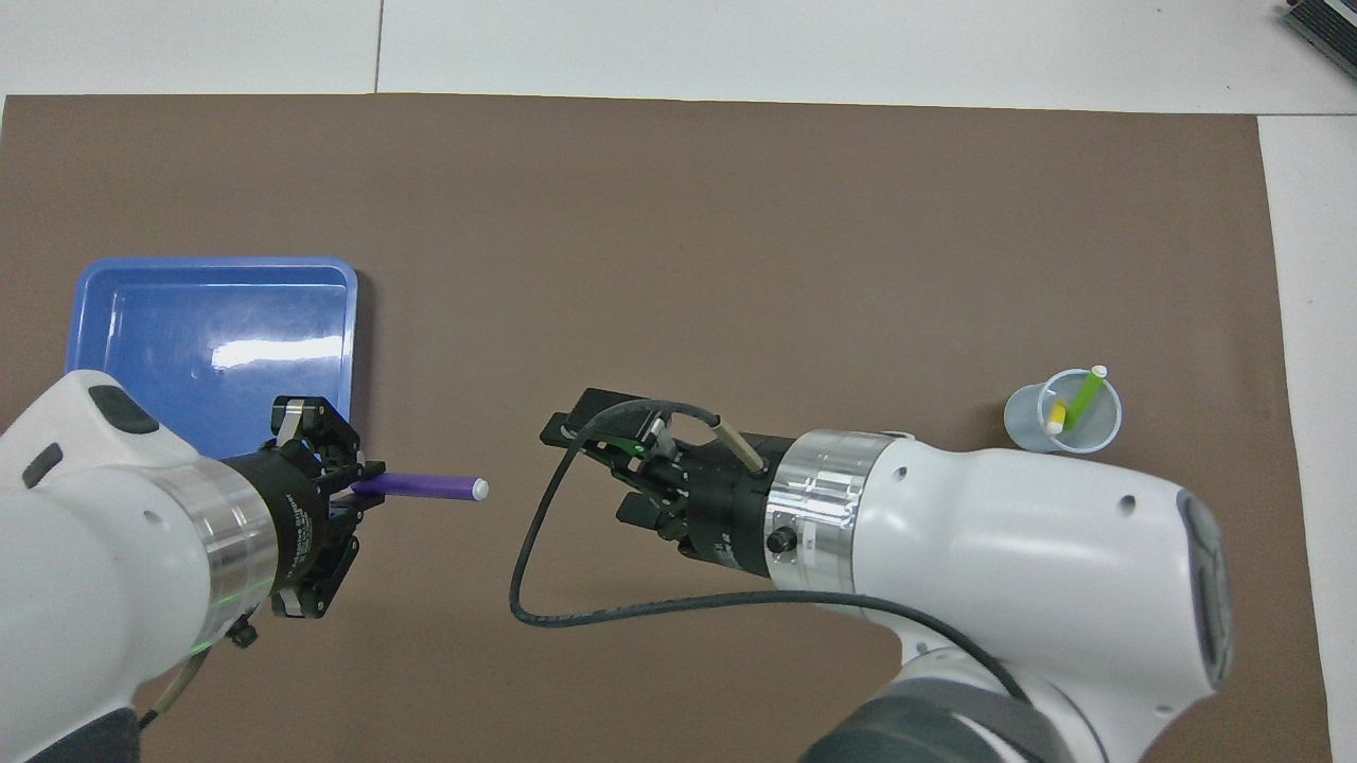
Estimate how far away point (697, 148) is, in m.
0.930
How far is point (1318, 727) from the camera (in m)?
0.827
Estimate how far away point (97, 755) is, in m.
0.241
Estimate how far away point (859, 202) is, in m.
0.924
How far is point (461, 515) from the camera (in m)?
0.855
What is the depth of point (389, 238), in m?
0.897
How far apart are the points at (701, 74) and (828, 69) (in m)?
0.165
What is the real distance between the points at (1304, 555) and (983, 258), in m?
0.509
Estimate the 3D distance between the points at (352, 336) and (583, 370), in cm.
27.4
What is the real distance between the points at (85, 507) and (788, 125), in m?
0.846
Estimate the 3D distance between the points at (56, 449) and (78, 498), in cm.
6.6
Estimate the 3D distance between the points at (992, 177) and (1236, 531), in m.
0.514
